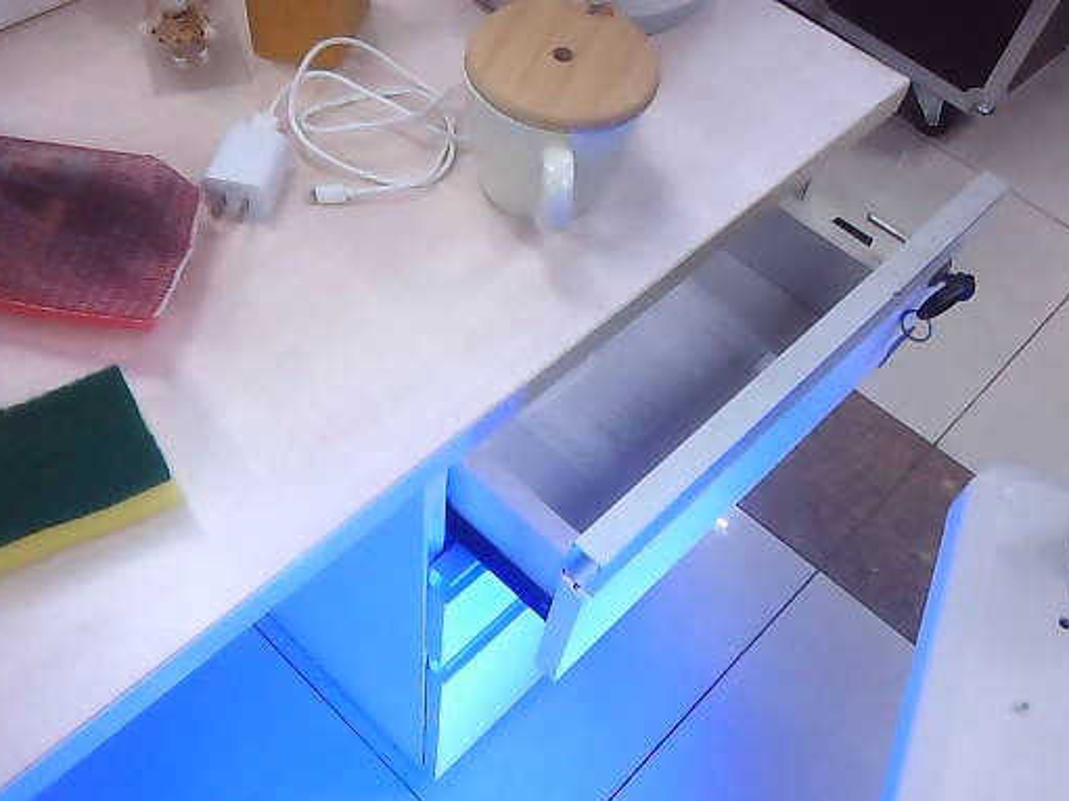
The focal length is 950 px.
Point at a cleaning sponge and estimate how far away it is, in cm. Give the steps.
Pixel: (34, 471)
Edge pixels: (11, 407), (62, 551)
Span in pixels = √((62 - 11)² + (551 - 407)²) = 153 px
Actual span ≈ 6.9 cm
Depth = focal length · actual span / span in pixels = 950 · 6.9 / 153 = 42.8 cm
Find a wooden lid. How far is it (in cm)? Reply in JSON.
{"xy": [559, 107], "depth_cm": 48.5}
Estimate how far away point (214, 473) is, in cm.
45.4
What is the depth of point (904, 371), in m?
1.632
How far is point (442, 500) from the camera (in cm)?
58.1
